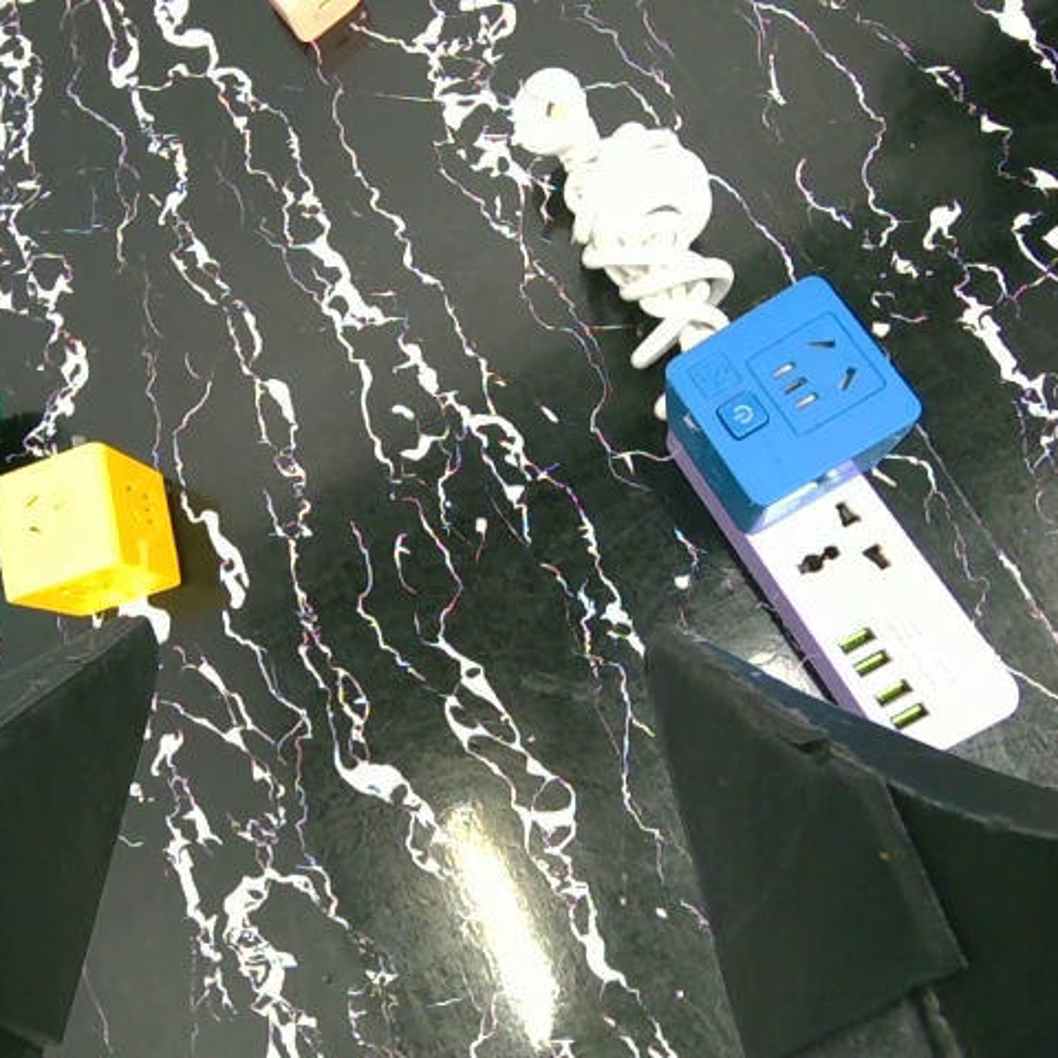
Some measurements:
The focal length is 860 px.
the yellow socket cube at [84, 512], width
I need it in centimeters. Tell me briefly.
My estimate is 7.7 centimeters.
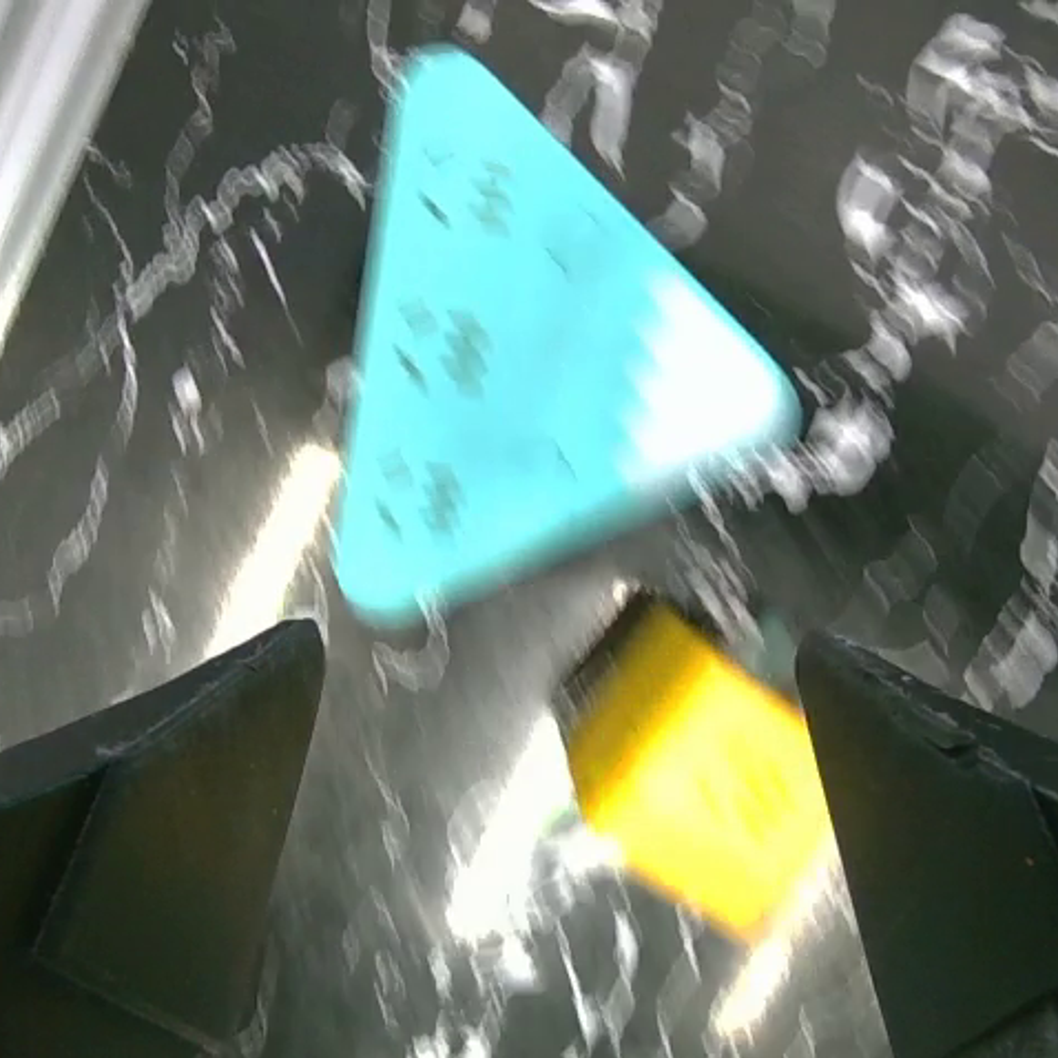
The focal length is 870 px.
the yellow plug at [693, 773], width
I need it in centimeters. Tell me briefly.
My estimate is 6.1 centimeters.
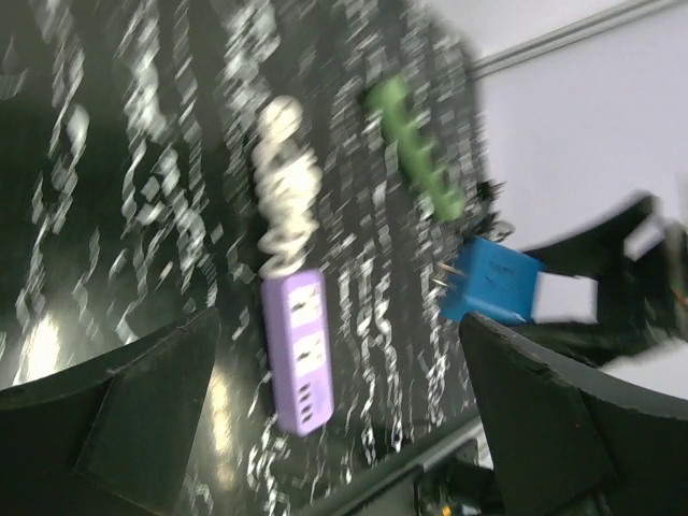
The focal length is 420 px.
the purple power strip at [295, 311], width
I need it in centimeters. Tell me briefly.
My estimate is 6.1 centimeters.
